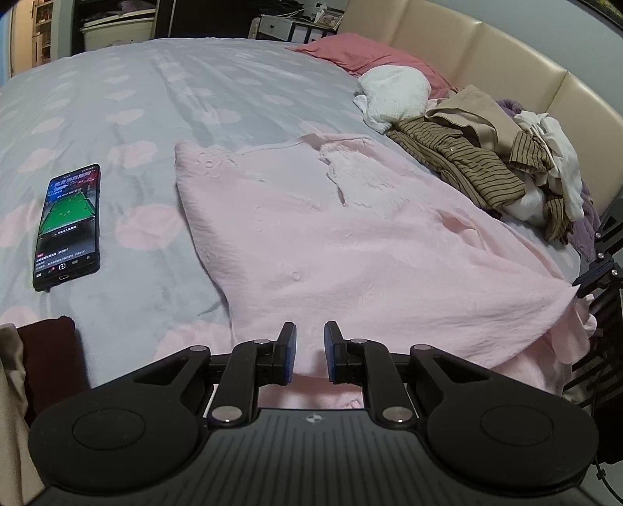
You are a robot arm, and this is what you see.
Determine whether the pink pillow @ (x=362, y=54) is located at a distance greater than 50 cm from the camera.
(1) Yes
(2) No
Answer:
1
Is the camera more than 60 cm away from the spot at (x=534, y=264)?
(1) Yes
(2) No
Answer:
2
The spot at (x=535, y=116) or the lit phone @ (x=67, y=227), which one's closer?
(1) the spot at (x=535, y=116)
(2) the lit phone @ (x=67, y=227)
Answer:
2
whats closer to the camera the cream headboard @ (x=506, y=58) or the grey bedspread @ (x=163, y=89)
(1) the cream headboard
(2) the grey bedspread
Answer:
2
